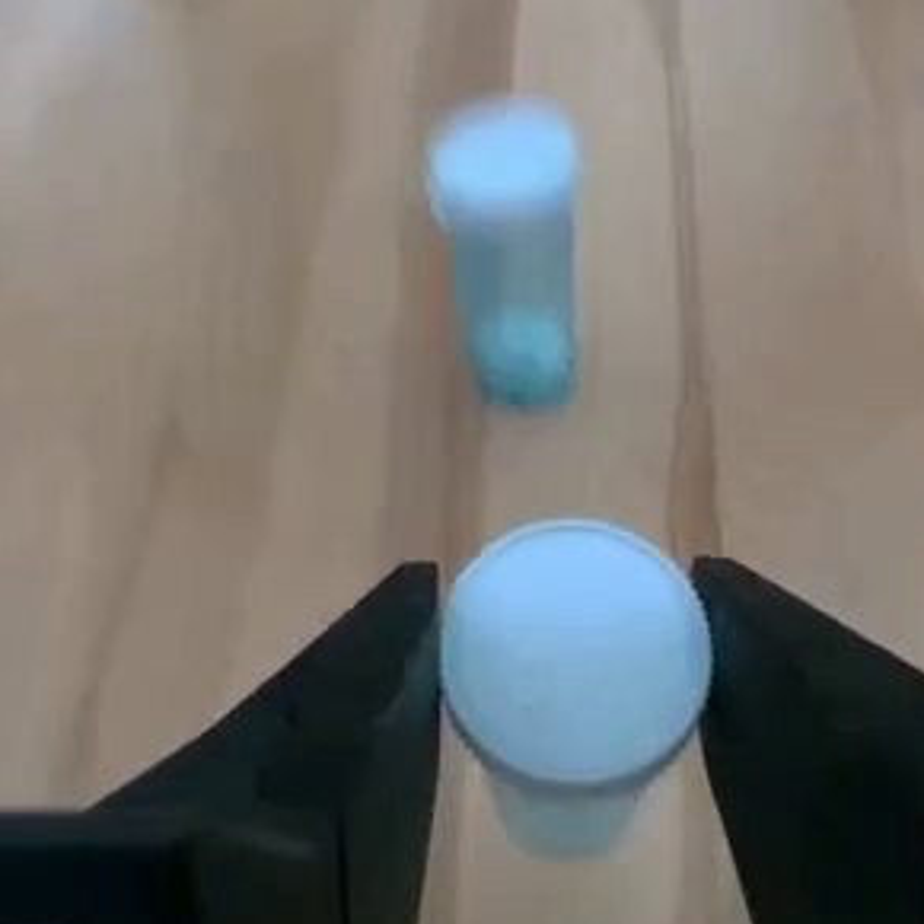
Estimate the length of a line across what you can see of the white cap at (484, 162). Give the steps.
True size: about 2.6 cm
Edge pixels: (428, 162), (578, 162)
Apparent size = 578 - 428 = 150 px
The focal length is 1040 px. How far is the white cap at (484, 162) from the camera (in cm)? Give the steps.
Distance = focal length * true size / apparent size = 1040 * 2.6 / 150 = 18.0 cm
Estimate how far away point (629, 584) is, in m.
0.099
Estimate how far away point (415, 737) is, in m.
0.082
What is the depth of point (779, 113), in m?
0.267
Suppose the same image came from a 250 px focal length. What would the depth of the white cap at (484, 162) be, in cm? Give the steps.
Distance = focal length * true size / apparent size = 250 * 2.6 / 150 = 4.3 cm
